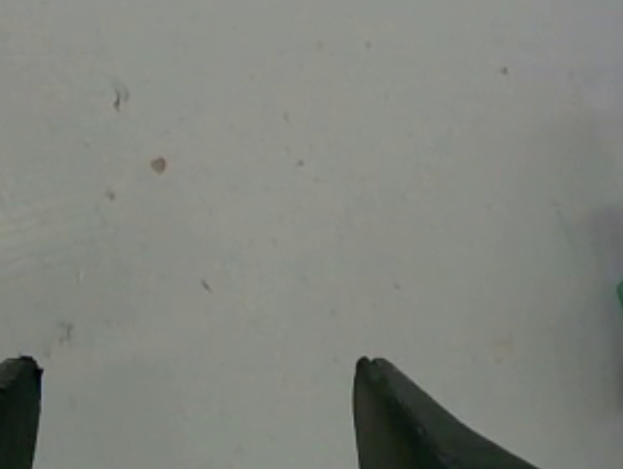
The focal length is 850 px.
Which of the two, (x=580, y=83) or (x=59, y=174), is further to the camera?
(x=580, y=83)

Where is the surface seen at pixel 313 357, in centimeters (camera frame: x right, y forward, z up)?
(0.0, 34.2, -4.9)

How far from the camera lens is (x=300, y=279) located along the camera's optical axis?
1.123 ft

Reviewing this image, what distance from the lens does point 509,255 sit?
17.79 inches

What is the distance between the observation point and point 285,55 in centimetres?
35.6

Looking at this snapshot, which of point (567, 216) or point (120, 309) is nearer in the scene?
point (120, 309)

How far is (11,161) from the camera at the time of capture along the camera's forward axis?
0.858 ft

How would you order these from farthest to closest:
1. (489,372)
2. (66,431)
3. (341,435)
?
(489,372)
(341,435)
(66,431)

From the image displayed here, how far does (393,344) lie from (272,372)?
2.89 inches

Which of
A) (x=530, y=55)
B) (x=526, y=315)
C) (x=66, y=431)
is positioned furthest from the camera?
(x=530, y=55)

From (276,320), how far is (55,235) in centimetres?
9.8

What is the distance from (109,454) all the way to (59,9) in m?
0.149

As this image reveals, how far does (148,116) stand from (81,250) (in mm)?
58

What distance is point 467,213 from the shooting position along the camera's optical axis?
431 millimetres

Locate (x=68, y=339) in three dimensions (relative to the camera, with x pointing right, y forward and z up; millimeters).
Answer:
(-78, 266, -34)

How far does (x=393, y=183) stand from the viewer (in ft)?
1.292

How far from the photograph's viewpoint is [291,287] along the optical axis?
338 millimetres

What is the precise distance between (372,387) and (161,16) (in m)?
0.218

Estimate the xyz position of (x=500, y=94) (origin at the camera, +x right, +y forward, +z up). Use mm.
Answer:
(103, 471, 77)

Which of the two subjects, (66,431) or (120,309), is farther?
(120,309)

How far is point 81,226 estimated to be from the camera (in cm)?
27.6

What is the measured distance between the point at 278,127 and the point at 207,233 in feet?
0.200

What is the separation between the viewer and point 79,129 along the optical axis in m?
0.280
